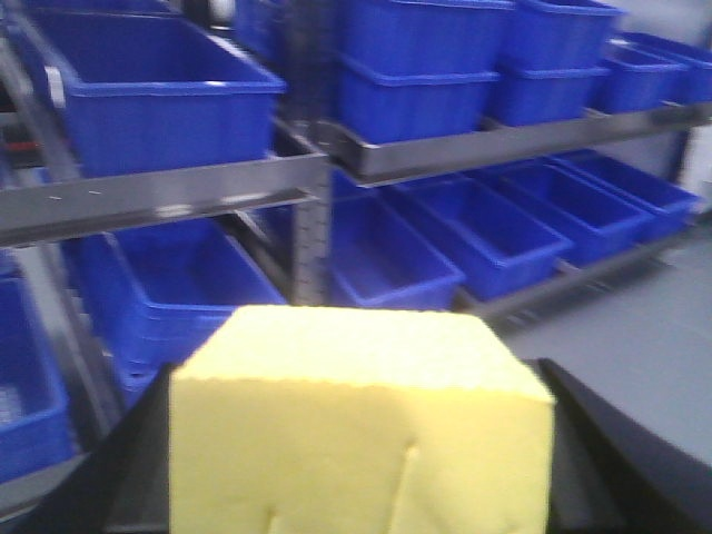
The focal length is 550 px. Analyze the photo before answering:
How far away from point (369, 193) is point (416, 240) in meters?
0.256

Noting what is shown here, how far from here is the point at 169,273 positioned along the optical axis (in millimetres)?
1586

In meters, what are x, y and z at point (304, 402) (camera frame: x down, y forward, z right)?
(0.022, 0.079, -0.007)

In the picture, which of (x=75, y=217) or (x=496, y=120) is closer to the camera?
(x=75, y=217)

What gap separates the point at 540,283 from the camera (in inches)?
75.08

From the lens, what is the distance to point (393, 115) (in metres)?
1.196

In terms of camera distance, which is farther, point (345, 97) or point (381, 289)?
point (381, 289)

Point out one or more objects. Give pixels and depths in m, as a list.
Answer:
- yellow foam block (362, 435): 0.080 m
- perforated upright post (306, 223): 1.206 m

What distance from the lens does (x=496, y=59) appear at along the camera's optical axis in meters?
1.401

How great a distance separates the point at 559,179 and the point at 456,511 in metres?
2.479

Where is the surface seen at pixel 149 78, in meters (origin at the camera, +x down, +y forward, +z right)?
(-0.411, 1.359, -0.489)

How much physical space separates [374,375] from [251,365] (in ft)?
0.059

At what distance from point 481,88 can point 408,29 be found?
273 mm

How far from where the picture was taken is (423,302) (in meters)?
1.574

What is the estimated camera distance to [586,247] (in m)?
2.040

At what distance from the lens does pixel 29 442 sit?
1028mm

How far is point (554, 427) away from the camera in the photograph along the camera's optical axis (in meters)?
0.102

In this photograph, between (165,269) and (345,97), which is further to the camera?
(165,269)
